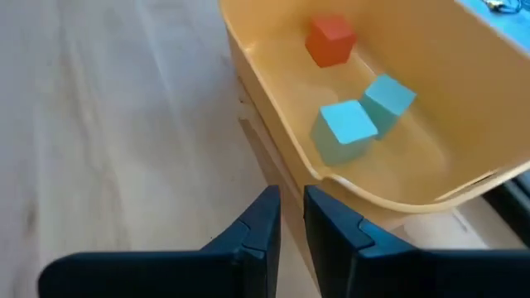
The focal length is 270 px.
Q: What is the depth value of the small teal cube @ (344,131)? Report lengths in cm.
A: Its depth is about 17.4 centimeters.
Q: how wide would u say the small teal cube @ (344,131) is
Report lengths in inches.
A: About 1.6 inches.
